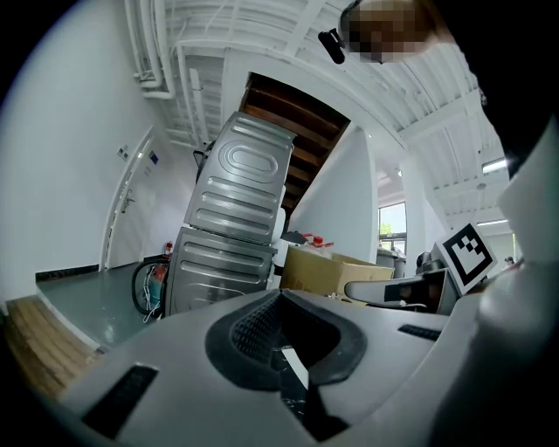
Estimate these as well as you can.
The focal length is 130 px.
### Would you say the spot at (286, 204) or the spot at (327, 228) is farther from the camera?
I'd go with the spot at (286, 204).

### Q: distance between the spot at (401, 222) and the spot at (185, 277)? In metres, please.
About 6.98 m apart.

### I need to know which is nearer the camera, the spot at (401, 222) or the spot at (185, 277).
I'd say the spot at (185, 277).

### What's the depth of the spot at (317, 180) in this frame? In metres, please.
I'd say 2.07 m.

### Checking: how far is the spot at (200, 249) from my camera right now? In metres, please.
The spot at (200, 249) sits about 0.59 m away.

### How far away from the viewer does the spot at (216, 107) sit? In metres, please.
I'd estimate 1.45 m.

